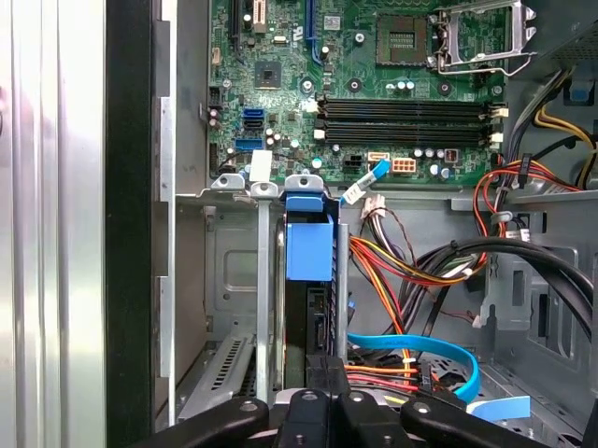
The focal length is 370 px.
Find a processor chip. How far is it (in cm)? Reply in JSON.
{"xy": [402, 35], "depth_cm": 30.2}
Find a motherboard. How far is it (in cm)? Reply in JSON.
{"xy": [331, 84], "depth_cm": 30.4}
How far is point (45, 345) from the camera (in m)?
0.330
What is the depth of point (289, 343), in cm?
17.4
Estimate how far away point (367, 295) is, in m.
0.325
